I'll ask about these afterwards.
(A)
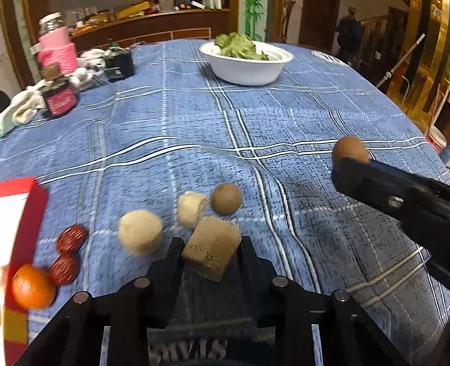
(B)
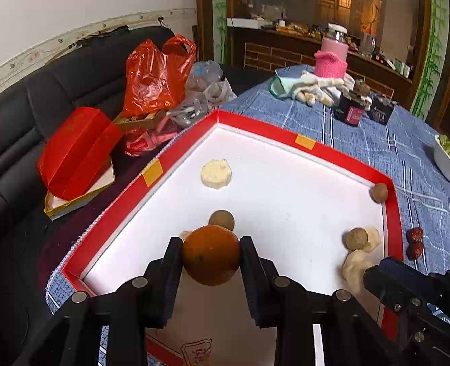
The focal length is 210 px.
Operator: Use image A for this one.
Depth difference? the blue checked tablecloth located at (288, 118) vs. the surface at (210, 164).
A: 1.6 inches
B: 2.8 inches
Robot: B
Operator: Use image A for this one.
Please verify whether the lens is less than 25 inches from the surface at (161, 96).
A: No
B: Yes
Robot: B
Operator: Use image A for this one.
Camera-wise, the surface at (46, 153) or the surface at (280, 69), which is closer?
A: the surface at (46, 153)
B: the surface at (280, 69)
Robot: A
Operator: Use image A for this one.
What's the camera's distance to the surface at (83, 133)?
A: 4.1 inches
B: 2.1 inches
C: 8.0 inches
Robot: C
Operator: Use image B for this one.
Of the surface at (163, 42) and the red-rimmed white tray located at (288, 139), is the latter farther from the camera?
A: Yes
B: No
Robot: B
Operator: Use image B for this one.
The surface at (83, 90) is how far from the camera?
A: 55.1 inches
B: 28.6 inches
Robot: B
